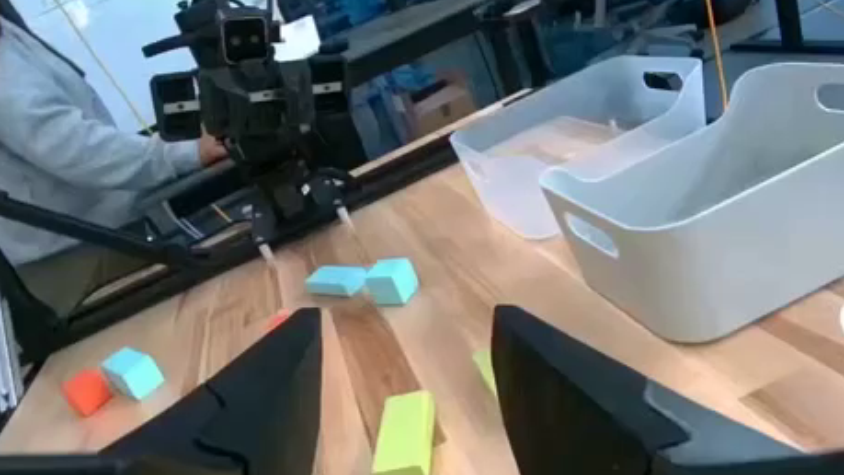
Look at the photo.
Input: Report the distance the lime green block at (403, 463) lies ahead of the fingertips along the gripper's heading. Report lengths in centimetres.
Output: 16.5 cm
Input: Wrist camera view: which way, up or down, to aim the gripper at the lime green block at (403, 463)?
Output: down
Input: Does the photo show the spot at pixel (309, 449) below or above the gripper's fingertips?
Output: below
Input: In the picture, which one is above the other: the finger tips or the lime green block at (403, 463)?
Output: the finger tips
